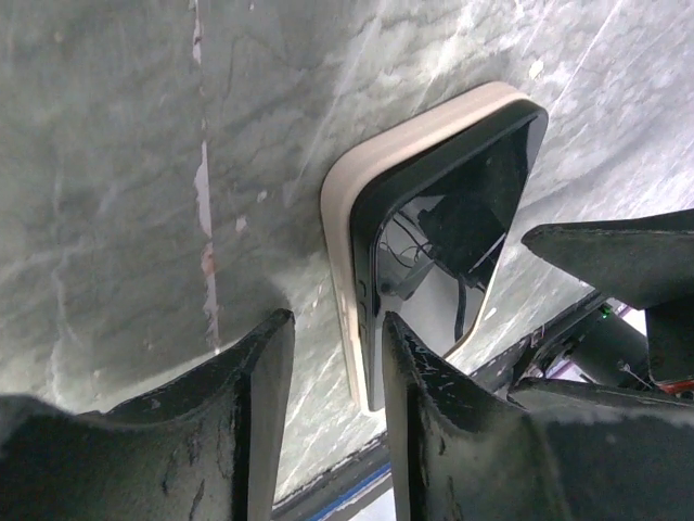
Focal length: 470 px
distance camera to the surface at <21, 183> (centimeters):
8
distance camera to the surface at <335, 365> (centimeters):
20
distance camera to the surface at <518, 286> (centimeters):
28
